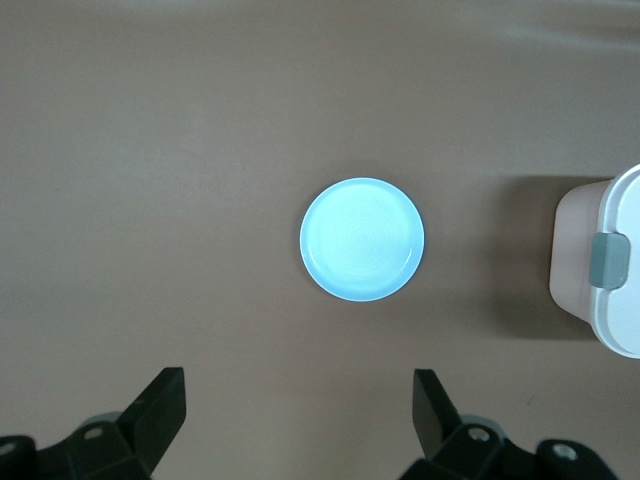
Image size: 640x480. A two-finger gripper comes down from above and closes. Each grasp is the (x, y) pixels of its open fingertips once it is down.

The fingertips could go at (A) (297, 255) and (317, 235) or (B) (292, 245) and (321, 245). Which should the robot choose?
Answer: B

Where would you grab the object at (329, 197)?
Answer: [[382, 272], [397, 296]]

